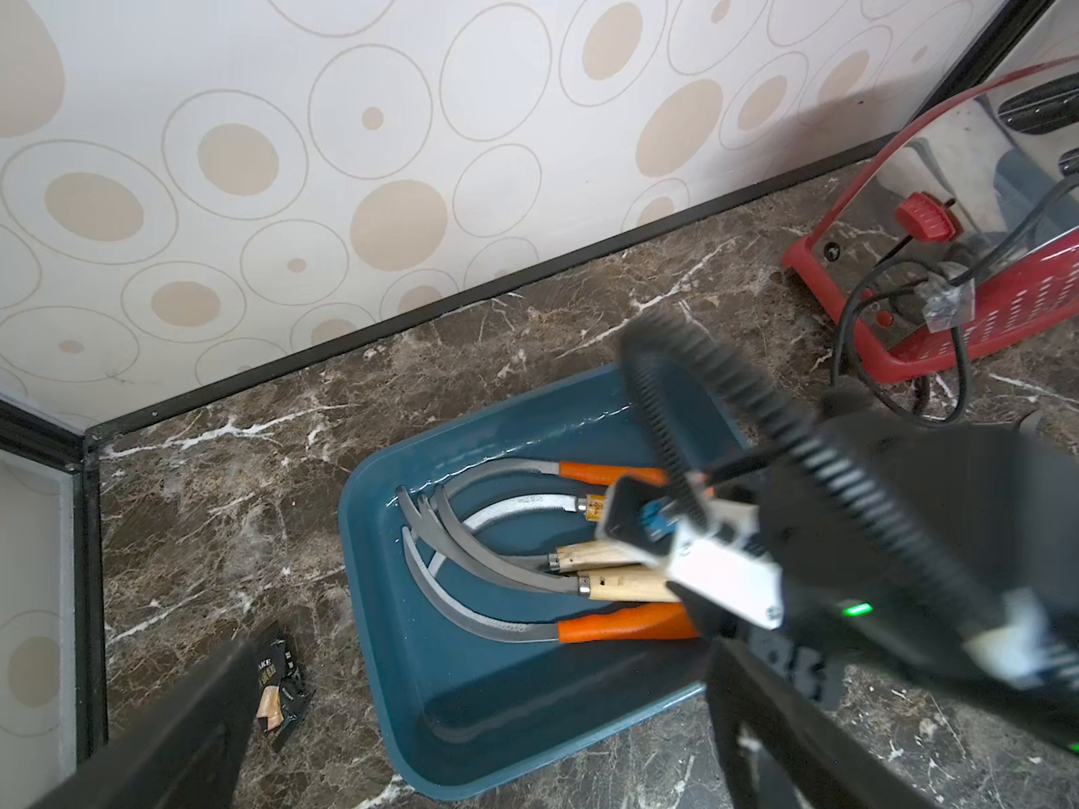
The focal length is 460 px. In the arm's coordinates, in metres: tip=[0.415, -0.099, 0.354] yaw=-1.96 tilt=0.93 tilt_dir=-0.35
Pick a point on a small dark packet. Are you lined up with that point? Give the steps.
Small dark packet: at (283, 702)
Going straight down, the gripper lands at: (502, 651)
Gap right in the picture: about -0.183 m
Gap up in the picture: about -0.034 m
Picture right, in the arm's axes = (cos(yaw), sin(yaw)) = (cos(-1.96), sin(-1.96)) = (-0.379, -0.925)
Picture up, in the arm's axes = (-sin(yaw), cos(yaw)) = (0.925, -0.379)
Move = gap right * picture right + gap up * picture up = -0.183 * (-0.379, -0.925) + (-0.034) * (0.925, -0.379) = (0.038, 0.182) m
Target = tip + move = (0.415, -0.099) + (0.038, 0.182) = (0.453, 0.083) m
Length of the move = sqrt(0.038^2 + 0.182^2) = 0.186 m
Lined up (within 0.02 m)? 0.186 >= 0.02, so no
